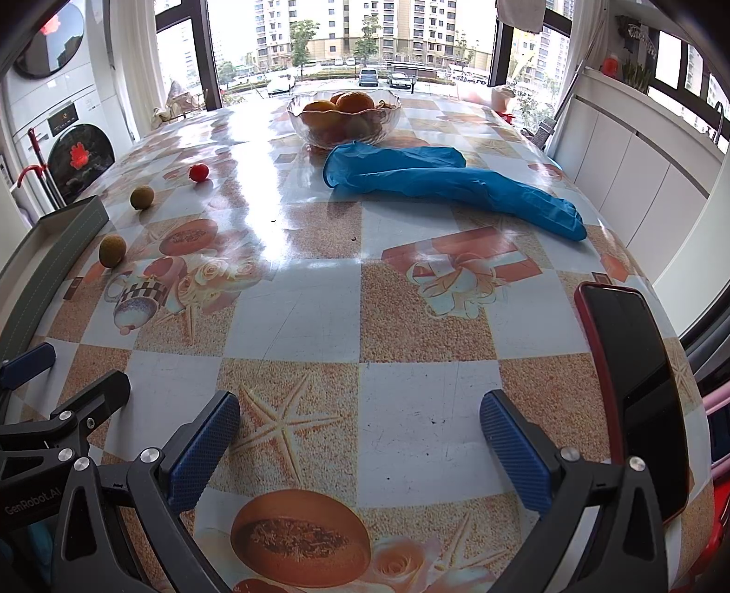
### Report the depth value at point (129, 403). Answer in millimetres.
Maybe 103 mm.

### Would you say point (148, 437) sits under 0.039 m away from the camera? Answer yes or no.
No

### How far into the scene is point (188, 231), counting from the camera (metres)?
I'd estimate 0.189 m.

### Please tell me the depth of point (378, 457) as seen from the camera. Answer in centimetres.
It's about 9.8 cm away.

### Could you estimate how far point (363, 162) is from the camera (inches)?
I'd estimate 8.3 in.

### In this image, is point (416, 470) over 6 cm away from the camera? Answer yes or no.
Yes

